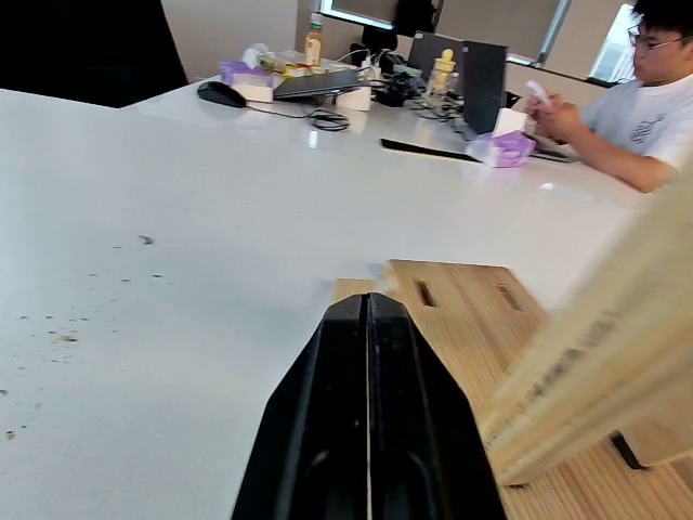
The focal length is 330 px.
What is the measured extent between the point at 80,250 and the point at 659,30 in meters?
1.340

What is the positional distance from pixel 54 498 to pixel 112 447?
1.09 inches

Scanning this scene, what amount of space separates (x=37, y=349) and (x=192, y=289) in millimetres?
95

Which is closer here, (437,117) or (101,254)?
(101,254)

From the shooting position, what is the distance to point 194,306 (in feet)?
0.817

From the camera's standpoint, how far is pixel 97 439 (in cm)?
16.6

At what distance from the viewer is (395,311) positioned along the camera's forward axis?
0.267 ft

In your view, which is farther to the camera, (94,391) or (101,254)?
(101,254)

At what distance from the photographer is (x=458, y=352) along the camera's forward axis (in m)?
0.233

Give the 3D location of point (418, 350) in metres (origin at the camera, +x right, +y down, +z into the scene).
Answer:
(0.013, 0.014, 0.069)

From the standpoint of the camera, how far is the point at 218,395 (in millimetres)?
196

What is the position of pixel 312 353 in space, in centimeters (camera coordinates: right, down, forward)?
(-1.0, 1.5, 6.8)

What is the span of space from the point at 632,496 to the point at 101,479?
0.884 ft

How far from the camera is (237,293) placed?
269 millimetres

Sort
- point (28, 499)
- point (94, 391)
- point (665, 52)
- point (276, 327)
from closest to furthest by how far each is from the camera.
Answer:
point (28, 499) < point (94, 391) < point (276, 327) < point (665, 52)

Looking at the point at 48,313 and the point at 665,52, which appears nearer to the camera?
the point at 48,313

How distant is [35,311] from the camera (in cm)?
21.7

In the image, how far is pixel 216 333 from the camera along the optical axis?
232 millimetres

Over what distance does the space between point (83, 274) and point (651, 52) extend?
1352mm

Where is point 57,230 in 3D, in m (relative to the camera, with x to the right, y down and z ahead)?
(-0.261, -0.045, 0.285)

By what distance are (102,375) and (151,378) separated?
2.6cm

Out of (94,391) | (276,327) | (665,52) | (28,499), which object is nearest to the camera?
(28,499)

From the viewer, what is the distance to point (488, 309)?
0.282 m
